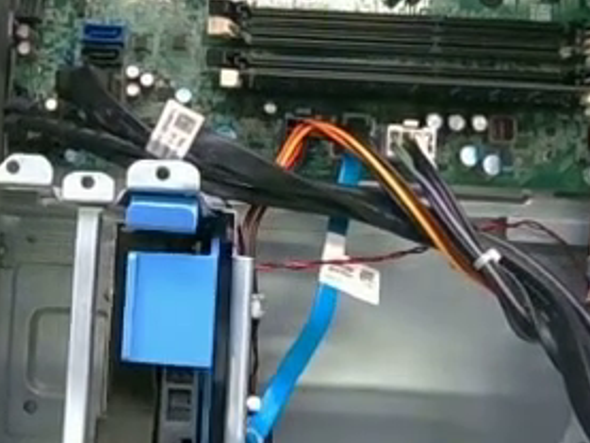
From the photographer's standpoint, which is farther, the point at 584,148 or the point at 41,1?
the point at 584,148

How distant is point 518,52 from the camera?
34.3cm

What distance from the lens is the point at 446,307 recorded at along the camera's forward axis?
36.6 cm

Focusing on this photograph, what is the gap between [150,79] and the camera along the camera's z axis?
327 millimetres

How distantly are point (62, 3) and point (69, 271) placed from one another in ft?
0.366

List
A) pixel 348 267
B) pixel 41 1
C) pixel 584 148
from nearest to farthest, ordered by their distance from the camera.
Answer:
pixel 348 267 < pixel 41 1 < pixel 584 148

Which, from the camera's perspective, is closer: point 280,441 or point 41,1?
point 41,1

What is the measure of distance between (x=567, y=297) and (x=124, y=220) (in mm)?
157

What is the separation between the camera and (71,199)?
0.644ft

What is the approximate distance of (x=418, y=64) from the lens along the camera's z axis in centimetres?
33.5

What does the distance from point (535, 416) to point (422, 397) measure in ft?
0.154

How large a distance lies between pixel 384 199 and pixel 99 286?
12.5 centimetres

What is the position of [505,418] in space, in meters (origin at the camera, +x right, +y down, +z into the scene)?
(0.086, 0.081, 0.365)

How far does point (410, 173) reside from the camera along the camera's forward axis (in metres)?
0.305

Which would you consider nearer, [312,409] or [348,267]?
[348,267]

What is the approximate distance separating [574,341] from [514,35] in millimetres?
135

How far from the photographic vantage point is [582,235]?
35.8 centimetres

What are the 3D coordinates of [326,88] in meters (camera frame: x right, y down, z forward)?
(0.012, -0.051, 0.323)

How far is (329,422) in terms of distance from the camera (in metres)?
0.359

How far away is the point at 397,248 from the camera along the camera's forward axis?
35.8 centimetres

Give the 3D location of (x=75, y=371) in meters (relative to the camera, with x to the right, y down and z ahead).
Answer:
(-0.052, 0.036, 0.199)

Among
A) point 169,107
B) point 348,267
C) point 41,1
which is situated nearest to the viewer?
point 169,107
